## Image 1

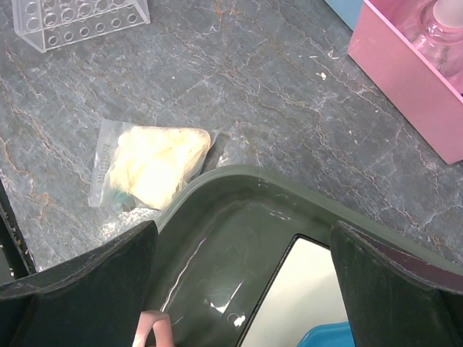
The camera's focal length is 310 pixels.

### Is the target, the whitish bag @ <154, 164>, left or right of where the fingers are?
left

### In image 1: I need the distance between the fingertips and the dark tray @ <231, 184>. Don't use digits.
one hundred eight millimetres

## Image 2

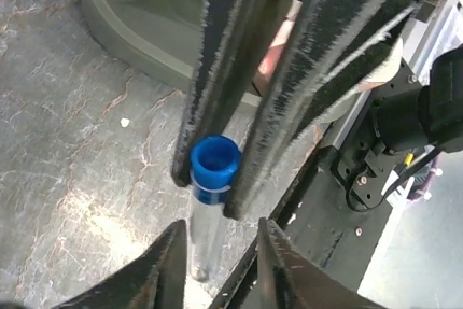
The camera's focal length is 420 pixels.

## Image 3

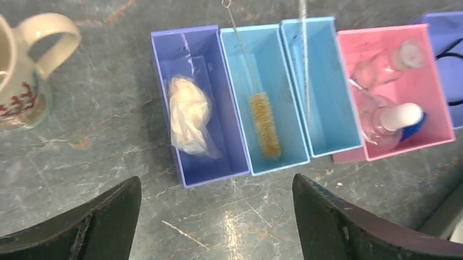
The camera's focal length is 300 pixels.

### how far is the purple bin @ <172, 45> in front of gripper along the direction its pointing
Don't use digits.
two hundred thirty-one millimetres

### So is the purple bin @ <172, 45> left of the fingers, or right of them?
left

